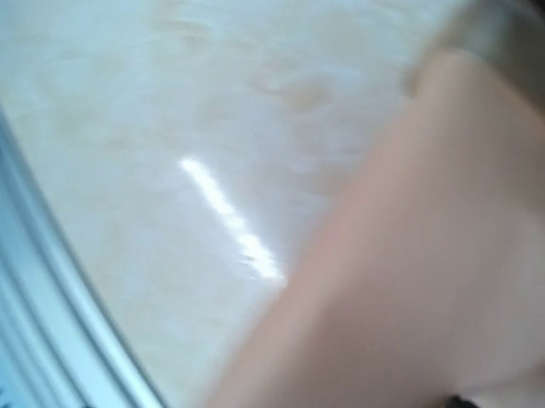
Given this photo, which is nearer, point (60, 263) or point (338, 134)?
point (338, 134)

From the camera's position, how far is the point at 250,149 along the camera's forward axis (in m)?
0.182

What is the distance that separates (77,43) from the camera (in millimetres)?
210

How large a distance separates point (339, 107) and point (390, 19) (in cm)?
4.2

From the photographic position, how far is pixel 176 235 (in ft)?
0.637

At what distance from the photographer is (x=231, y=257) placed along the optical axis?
7.34 inches

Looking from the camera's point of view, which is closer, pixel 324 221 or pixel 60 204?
pixel 324 221

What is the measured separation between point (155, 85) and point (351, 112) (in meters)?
0.092

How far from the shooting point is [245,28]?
0.182m

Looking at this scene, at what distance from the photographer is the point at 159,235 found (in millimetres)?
197

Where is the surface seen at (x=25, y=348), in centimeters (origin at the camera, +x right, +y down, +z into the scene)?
(-14.2, 8.4, 22.6)

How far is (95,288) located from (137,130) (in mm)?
83

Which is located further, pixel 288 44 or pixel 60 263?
pixel 60 263

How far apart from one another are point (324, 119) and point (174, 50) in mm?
78

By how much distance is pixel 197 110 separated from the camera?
19.0 centimetres

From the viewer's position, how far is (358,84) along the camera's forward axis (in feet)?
0.551

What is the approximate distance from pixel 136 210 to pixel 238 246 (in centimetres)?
5.4

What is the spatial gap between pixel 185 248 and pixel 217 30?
99mm

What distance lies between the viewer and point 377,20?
16.5 cm

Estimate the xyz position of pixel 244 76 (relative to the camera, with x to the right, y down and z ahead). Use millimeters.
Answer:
(-10, -55, 182)

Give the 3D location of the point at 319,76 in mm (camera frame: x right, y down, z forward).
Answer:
(21, -52, 173)
